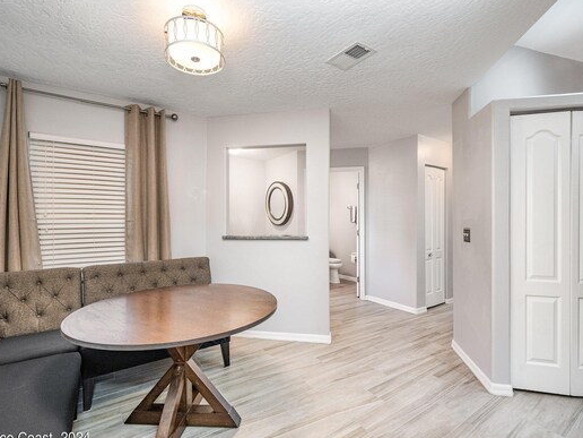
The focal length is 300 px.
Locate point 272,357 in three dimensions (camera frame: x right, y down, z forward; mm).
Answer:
(-178, 1308, 2807)

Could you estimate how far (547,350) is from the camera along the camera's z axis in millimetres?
2158

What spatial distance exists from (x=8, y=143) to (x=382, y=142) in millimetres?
4375

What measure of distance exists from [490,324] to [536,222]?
825 millimetres

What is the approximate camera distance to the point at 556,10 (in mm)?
2223

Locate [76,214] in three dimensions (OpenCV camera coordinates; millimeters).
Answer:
(-1976, -40, 2714)

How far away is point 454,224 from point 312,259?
149 cm

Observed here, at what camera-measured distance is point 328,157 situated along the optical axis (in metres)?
3.16

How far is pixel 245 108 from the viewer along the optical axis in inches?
124

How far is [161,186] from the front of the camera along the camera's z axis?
3.07 meters

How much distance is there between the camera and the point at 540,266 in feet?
7.14

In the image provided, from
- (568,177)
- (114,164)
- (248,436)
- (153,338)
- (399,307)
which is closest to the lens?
(153,338)

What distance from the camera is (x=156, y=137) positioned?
3.11 meters

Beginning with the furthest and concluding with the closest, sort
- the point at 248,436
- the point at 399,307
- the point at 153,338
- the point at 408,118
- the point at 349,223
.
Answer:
the point at 349,223
the point at 399,307
the point at 408,118
the point at 248,436
the point at 153,338

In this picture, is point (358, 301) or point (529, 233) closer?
point (529, 233)

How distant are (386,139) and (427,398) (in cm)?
347

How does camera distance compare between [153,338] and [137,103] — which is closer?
[153,338]

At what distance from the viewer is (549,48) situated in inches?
107

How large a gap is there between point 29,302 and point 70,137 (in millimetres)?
1451

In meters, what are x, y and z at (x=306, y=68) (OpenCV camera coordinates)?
(0.12, -1.17, 2.31)

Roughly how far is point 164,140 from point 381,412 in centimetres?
306

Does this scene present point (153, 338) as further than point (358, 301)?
No

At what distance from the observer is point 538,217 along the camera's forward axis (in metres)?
2.17
